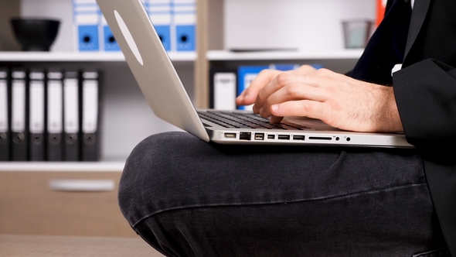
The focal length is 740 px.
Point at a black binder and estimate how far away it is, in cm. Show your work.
Pixel: (37, 114)
Edges: (36, 68), (37, 160)
Apparent size = √((37 - 36)² + (160 - 68)²) = 92 px
Actual size ≈ 31.3 cm
Depth = focal length · actual size / apparent size = 740 · 31.3 / 92 = 251.8 cm
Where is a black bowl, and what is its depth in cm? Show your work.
Pixel: (35, 32)
Edges: (13, 30), (56, 35)
Apparent size = √((56 - 13)² + (35 - 30)²) = 43 px
Actual size ≈ 15.3 cm
Depth = focal length · actual size / apparent size = 740 · 15.3 / 43 = 263.3 cm
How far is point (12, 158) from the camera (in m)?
2.558
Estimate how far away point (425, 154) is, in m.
1.253
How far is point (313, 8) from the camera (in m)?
2.741
